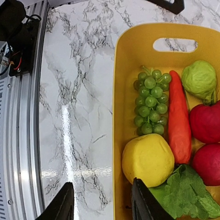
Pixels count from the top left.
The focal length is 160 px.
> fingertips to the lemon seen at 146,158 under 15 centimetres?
yep
